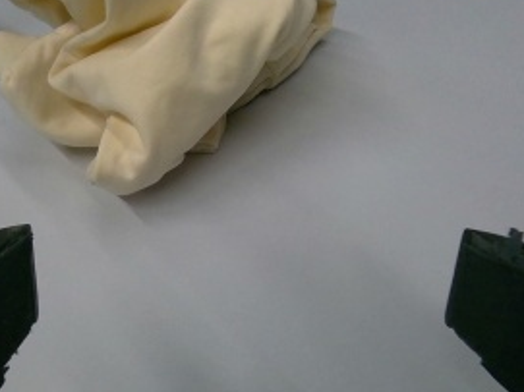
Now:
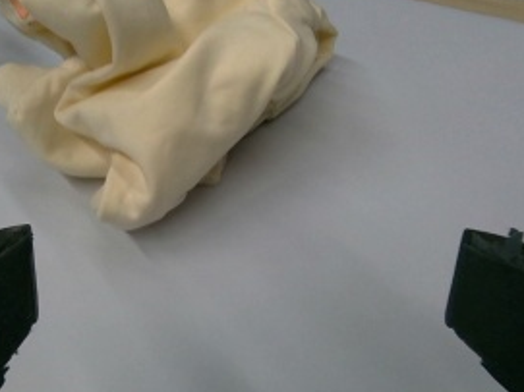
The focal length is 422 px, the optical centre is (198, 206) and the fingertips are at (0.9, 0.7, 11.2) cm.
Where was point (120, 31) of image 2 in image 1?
out of view
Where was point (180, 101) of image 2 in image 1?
[176, 56]
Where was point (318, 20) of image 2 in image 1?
out of view
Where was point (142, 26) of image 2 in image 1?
out of view
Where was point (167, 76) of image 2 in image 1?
[162, 31]
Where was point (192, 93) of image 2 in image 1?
[188, 49]
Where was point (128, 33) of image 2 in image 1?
out of view
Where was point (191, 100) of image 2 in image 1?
[187, 56]
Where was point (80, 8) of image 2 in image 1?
out of view
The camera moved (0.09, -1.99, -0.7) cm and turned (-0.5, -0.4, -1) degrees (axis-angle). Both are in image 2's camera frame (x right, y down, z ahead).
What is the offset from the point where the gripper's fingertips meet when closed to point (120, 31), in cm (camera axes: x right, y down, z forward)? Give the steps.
Same point in image 1: out of view, so can't triangulate
Estimated depth ≈ 18.6 cm
Right of the camera = (x - centre x) × depth / focal length = (120 - 198) × 18.6 / 422 = -3.4 cm
Down from the camera = (y - centre y) × depth / focal length = (31 - 206) × 18.6 / 422 = -7.7 cm
From the fingertips = (right, down, depth) - fingertips = (-3.4, -7.7, 18.6) - (0.9, 0.7, 11.2) = (-4.3, -8.4, 7.4) cm
Between the fingers? no
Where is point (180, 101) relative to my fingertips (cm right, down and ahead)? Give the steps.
Same point in image 1: (176, 56)
Lens distortion: small
Without the rotation = (176, 56) rotated by (0.5, 0.4, 1) degrees = (182, 52)
Parallax in y = 52 - 101 = -49 px
Pixels from centre = 52 - 206 = -154 px
Depth = (focal length × move down - pixels from centre × move ahead) / parallax = (422 × (-1.99) - (-154) × (-0.7)) / (-49) = (-839.78 - 107.8) / (-49) = -947.58 / (-49) = 19.3 cm
Right of the camera = (x - centre x) × depth / focal length = (180 - 198) × 19.3 / 422 = -0.8 cm
Down from the camera = (y - centre y) × depth / focal length = (101 - 206) × 19.3 / 422 = -4.8 cm
From the fingertips = (right, down, depth) - fingertips = (-0.8, -4.8, 19.3) - (0.9, 0.7, 11.2) = (-1.7, -5.5, 8.1) cm
Between the fingers? no
